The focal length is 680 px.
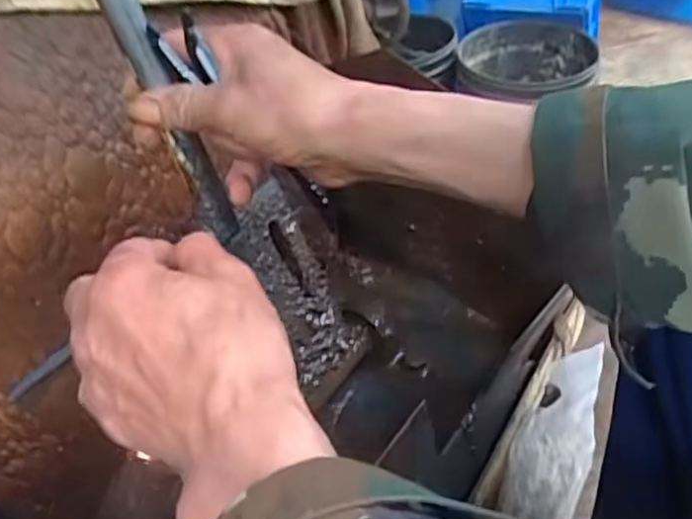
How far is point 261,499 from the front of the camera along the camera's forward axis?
20.8 cm

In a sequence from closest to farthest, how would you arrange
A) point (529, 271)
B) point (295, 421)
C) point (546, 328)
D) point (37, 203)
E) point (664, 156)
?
1. point (295, 421)
2. point (664, 156)
3. point (37, 203)
4. point (546, 328)
5. point (529, 271)

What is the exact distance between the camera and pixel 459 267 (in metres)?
0.621

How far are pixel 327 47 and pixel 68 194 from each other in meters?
0.388

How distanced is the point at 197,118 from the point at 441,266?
32.0 cm

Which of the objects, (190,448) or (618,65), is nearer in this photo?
(190,448)

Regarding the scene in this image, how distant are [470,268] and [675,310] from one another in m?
0.323

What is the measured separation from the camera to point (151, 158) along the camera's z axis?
495mm

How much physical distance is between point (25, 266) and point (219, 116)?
158 mm

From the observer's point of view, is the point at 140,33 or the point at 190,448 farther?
the point at 140,33

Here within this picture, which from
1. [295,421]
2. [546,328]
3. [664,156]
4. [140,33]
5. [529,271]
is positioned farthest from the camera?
[529,271]

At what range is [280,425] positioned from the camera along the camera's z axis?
0.227 metres

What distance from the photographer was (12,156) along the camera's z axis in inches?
16.21

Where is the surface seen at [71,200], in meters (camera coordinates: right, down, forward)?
(-0.172, -0.037, 0.443)

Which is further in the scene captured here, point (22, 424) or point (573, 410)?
point (573, 410)

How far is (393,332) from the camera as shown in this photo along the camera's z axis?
60.1 cm

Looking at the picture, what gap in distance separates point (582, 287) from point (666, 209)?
0.060 meters

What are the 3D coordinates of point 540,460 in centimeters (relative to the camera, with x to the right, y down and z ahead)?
(16.3, 16.9, 55.6)

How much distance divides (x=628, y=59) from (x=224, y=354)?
95.09 inches

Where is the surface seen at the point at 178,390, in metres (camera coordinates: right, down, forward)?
(-0.061, 0.048, 0.252)

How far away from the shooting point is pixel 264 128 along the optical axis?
0.352 metres

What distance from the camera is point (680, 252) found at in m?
0.281

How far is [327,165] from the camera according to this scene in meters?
0.363
